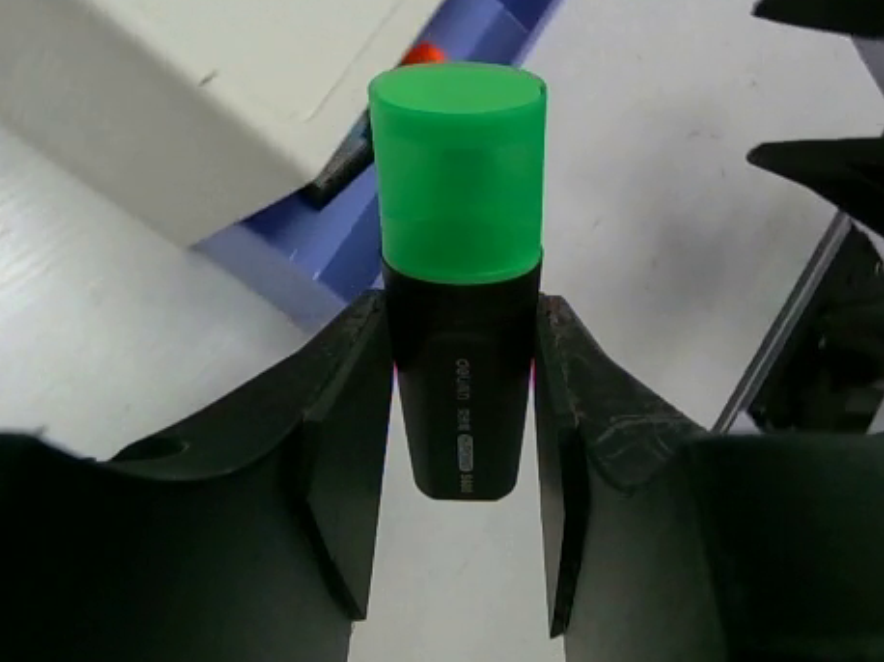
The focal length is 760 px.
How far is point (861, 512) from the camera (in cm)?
3.2
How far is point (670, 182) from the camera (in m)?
0.50
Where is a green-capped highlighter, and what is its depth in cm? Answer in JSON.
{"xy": [456, 126], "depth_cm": 10.9}
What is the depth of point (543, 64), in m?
0.46
